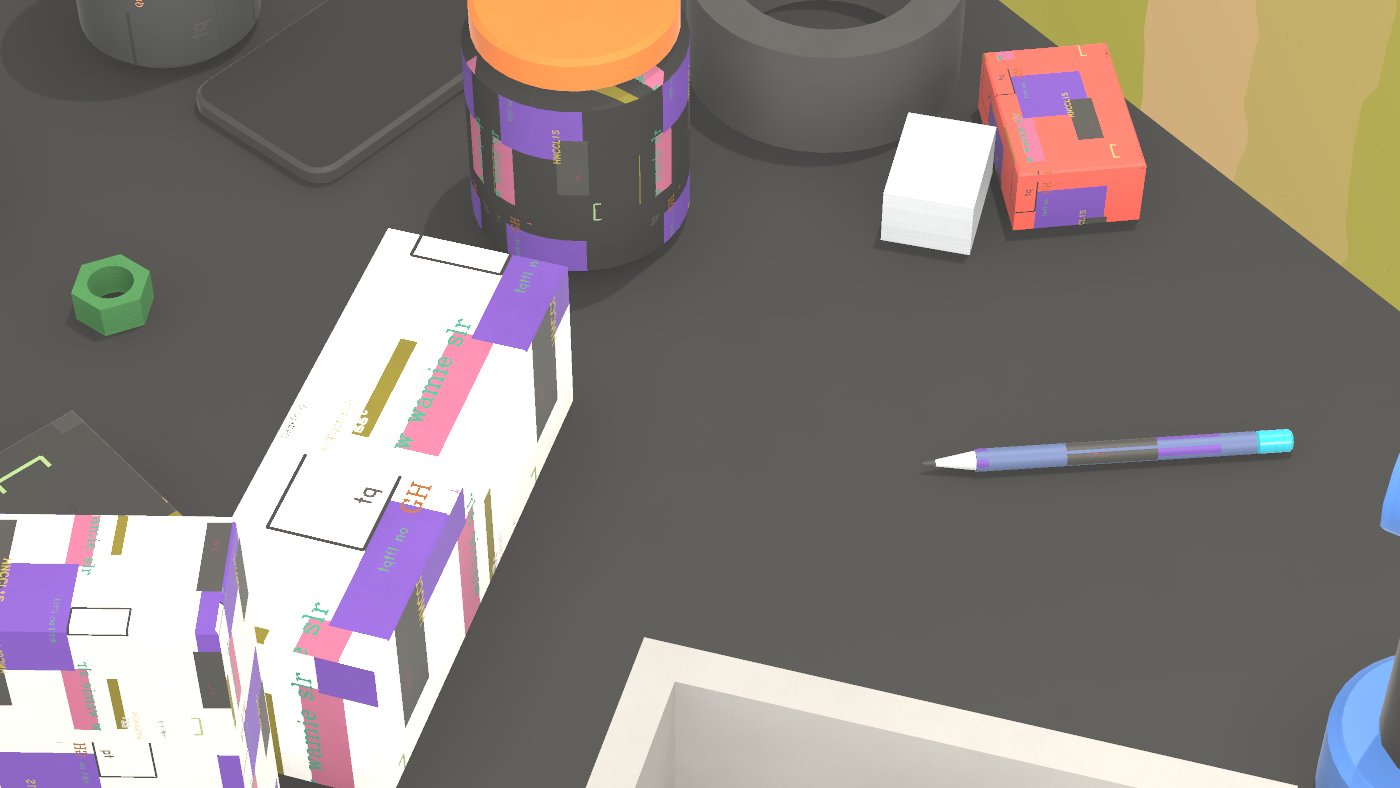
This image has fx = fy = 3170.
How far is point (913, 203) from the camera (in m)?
1.178
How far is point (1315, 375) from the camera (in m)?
1.147
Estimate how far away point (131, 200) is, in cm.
121.0
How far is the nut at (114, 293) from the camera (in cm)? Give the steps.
Actual size ≈ 2.9 cm
Opposite edges: (74, 305), (151, 284)
Size in the image = √((151 - 74)² + (305 - 284)²) = 80 px
Distance from the camera = focal length · actual size / size in the image = 3170 · 2.9 / 80 = 114.9 cm
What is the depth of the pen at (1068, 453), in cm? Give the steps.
Actual size ≈ 13.1 cm
Opposite edges: (922, 463), (1293, 439)
Size in the image = √((1293 - 922)² + (463 - 439)²) = 372 px
Distance from the camera = focal length · actual size / size in the image = 3170 · 13.1 / 372 = 111.6 cm
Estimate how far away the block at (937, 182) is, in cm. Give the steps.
Actual size ≈ 3.7 cm
Opposite edges: (889, 175), (986, 191)
Size in the image = √((986 - 889)² + (191 - 175)²) = 98 px
Distance from the camera = focal length · actual size / size in the image = 3170 · 3.7 / 98 = 119.7 cm
